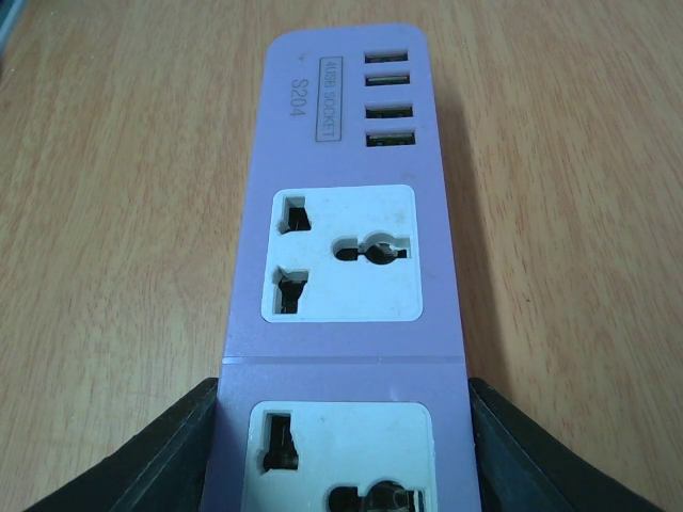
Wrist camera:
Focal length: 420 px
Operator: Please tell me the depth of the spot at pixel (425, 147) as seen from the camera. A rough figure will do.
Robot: Somewhere near 11 centimetres.
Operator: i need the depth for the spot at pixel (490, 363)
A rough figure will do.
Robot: It's roughly 11 centimetres from the lens.
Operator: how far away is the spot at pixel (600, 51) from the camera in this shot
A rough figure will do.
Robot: The depth is 15 centimetres.
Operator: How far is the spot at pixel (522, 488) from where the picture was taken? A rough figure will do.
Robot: Around 5 centimetres.
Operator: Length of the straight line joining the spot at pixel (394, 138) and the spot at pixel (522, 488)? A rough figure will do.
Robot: Looks like 8 centimetres.
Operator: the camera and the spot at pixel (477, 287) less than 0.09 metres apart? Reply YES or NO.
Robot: NO
